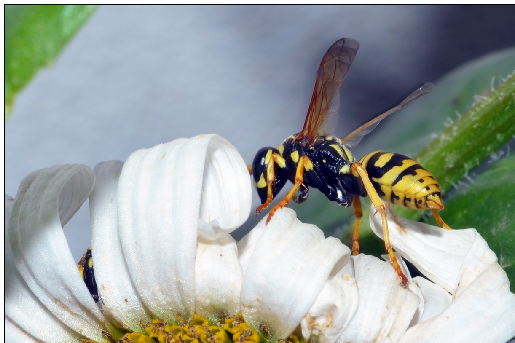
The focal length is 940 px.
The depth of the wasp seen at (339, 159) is 2.9 inches.
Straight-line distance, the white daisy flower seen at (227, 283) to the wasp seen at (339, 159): 0.6 inches.
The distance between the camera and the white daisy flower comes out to 2.5 inches.
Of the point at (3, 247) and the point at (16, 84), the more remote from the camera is the point at (3, 247).
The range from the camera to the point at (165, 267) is 2.5 inches.
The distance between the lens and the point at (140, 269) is 2.6 inches.
